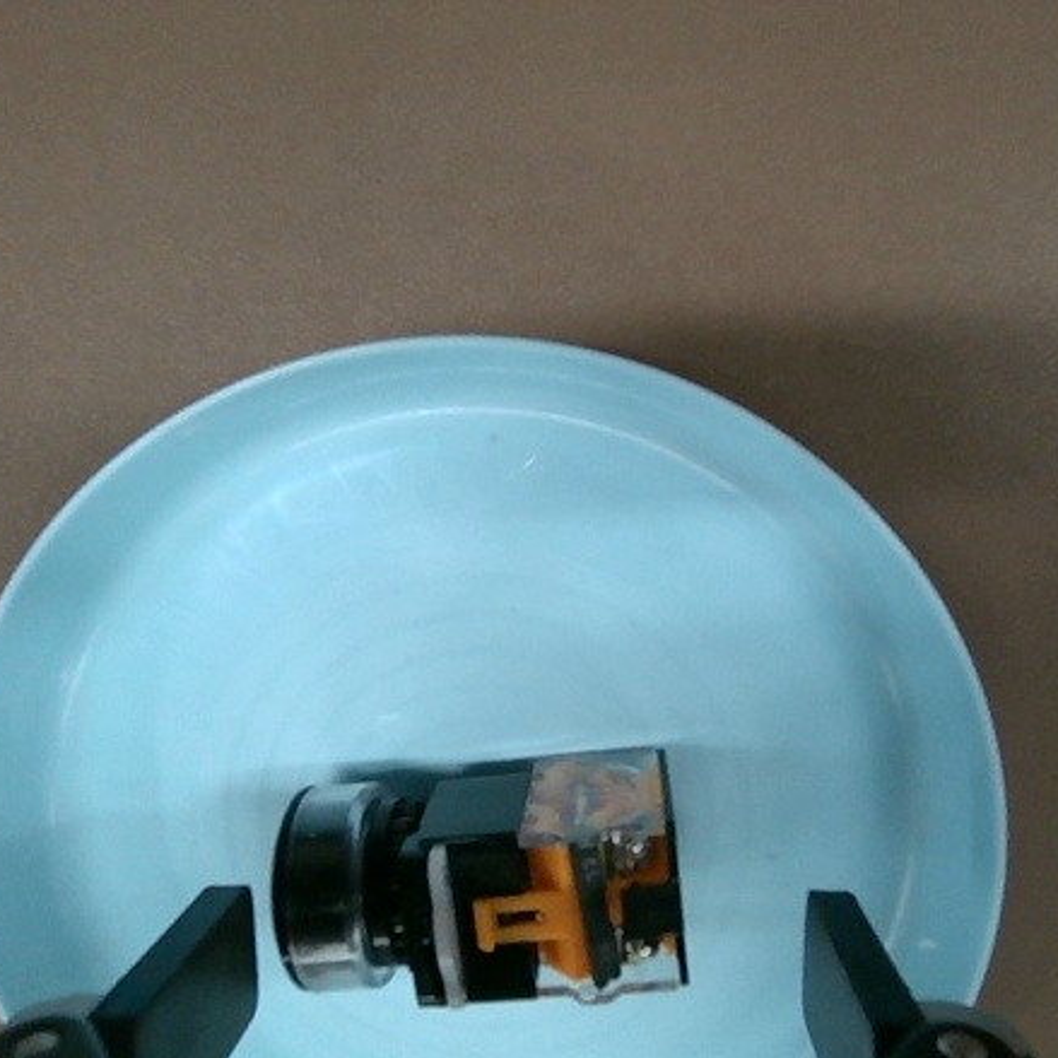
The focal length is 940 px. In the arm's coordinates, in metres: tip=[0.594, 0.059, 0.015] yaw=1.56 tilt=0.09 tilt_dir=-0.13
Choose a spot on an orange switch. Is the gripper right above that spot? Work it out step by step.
Orange switch: at (509, 880)
Spot straight below the gripper: (529, 941)
Error right in the image ≈ -0.002 m
Error up in the image ≈ 0.019 m
Image right, in the arm's axes = (cos(yaw), sin(yaw)) = (cos(1.56), sin(1.56)) = (0.011, 1.000)
Image up, in the arm's axes = (-sin(yaw), cos(yaw)) = (-1.000, 0.011)
Move = error right × image right + error up × image up = -0.002 × (0.011, 1.000) + 0.019 × (-1.000, 0.011) = (-0.019, -0.002) m
New position = tip + move = (0.594, 0.059) + (-0.019, -0.002) = (0.575, 0.057) m
Distance to move = √((-0.019)² + (-0.002)²) = 0.019 m
Lined up (within 0.02 m)? 0.019 < 0.02, so yes
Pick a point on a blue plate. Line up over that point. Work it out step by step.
Blue plate: at (75, 603)
Spot straight below the gripper: (529, 941)
Error right in the image ≈ -0.077 m
Error up in the image ≈ 0.061 m
Image right, in the arm's axes = (cos(yaw), sin(yaw)) = (cos(1.56), sin(1.56)) = (0.011, 1.000)
Image up, in the arm's axes = (-sin(yaw), cos(yaw)) = (-1.000, 0.011)
Move = error right × image right + error up × image up = -0.077 × (0.011, 1.000) + 0.061 × (-1.000, 0.011) = (-0.062, -0.076) m
New position = tip + move = (0.594, 0.059) + (-0.062, -0.076) = (0.532, -0.017) m
Distance to move = √((-0.062)² + (-0.076)²) = 0.098 m
Already lined up (within 0.02 m)? 0.098 ≥ 0.02, so no
